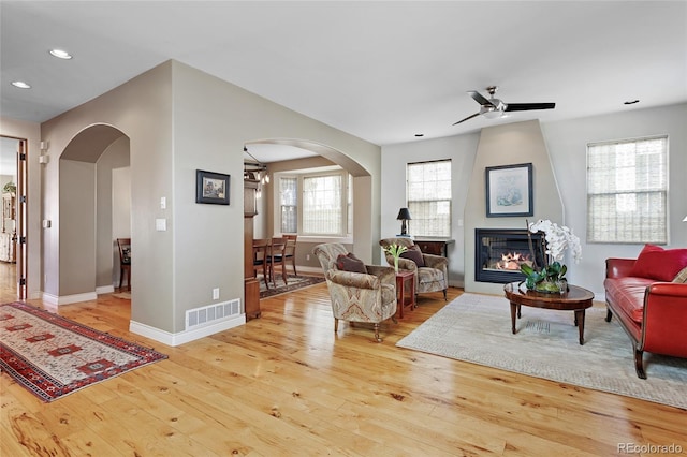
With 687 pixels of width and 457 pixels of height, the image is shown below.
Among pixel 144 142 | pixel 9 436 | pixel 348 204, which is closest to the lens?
pixel 9 436

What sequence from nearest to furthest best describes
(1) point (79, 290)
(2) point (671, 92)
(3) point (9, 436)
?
1. (3) point (9, 436)
2. (2) point (671, 92)
3. (1) point (79, 290)

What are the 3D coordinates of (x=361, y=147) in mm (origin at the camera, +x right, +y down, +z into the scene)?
(349, -1599, 6539)

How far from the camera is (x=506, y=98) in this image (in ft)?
14.3

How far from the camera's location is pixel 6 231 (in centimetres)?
995

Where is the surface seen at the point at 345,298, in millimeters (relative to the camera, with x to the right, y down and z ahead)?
(17, 754, 3557)

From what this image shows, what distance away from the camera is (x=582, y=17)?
2666 mm

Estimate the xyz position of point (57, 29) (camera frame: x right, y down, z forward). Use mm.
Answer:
(-2424, -1687, 2809)

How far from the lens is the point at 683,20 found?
2.71 meters

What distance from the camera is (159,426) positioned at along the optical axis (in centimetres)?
198

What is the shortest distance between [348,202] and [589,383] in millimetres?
6174

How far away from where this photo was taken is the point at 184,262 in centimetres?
337

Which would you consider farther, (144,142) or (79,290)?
(79,290)

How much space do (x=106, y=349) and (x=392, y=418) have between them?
279 cm

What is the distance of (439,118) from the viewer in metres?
5.25

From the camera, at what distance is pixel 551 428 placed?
1945 millimetres

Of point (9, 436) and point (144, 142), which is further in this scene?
point (144, 142)

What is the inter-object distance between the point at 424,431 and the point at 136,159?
12.5ft

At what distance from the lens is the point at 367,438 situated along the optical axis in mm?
1869

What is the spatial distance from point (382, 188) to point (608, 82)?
409 centimetres

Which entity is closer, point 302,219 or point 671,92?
point 671,92

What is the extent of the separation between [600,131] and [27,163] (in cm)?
901

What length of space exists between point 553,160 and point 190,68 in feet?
18.0
